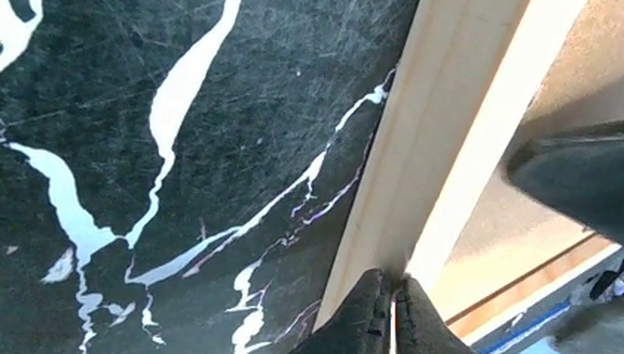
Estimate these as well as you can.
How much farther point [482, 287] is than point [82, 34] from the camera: 14.4 cm.
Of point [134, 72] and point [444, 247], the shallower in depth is point [134, 72].
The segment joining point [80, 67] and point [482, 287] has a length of 17.5 cm.
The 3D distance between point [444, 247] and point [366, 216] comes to 1.9 cm.
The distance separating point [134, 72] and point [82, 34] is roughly 0.9 cm.
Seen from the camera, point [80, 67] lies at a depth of 8.3 cm.
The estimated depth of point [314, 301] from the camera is 17.8 cm.
